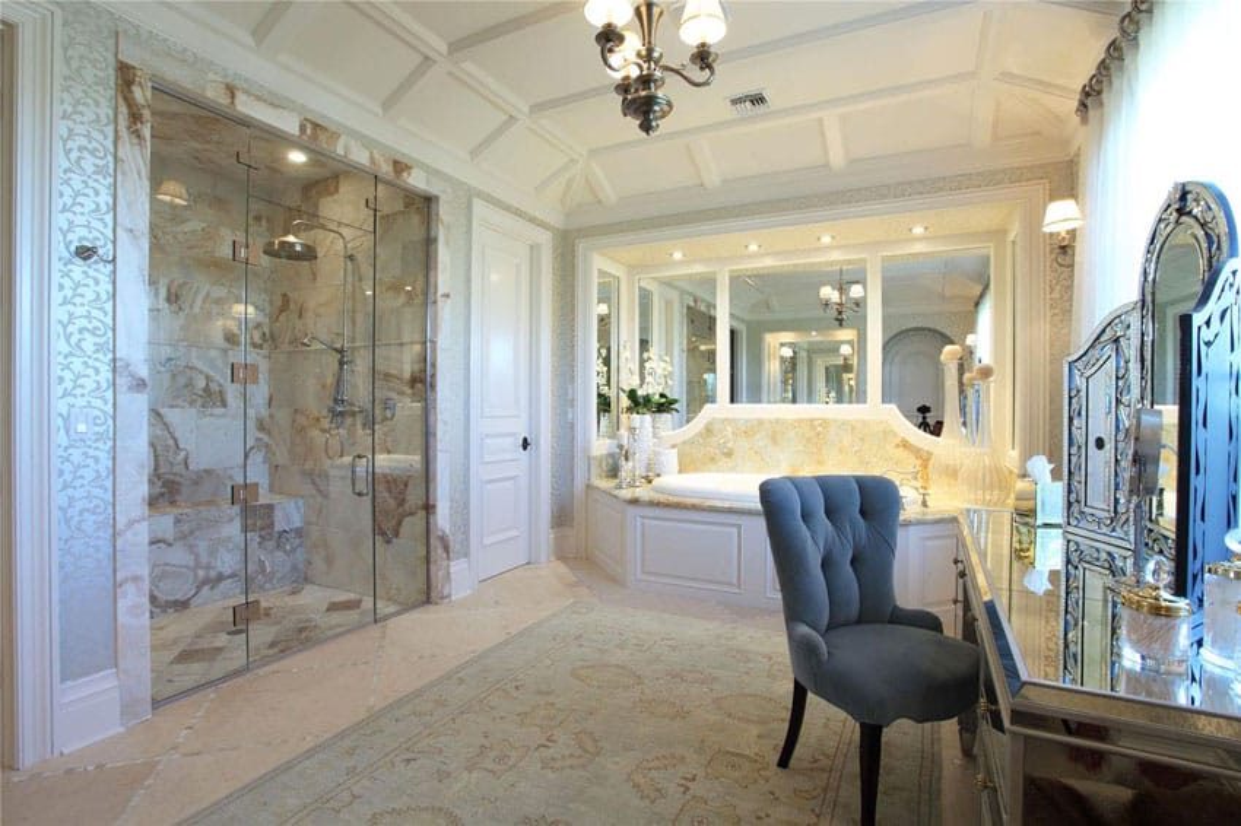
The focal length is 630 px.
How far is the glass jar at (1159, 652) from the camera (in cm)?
96.2
